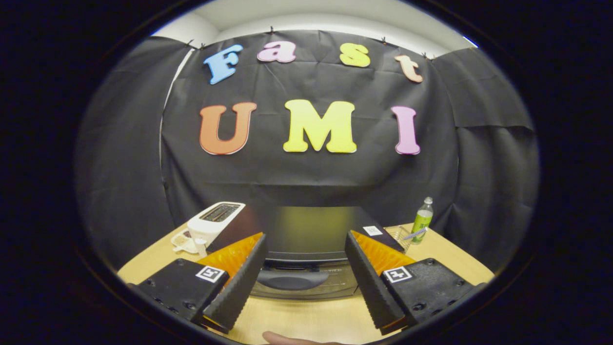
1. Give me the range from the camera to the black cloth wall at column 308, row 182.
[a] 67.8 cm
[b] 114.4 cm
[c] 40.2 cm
[a]
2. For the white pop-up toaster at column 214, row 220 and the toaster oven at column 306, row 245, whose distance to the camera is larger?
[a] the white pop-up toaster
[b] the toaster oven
[a]
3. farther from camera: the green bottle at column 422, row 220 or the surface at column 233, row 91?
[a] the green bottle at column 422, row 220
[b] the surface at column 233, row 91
[b]
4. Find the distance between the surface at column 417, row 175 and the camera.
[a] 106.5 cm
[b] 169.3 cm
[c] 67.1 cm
[c]
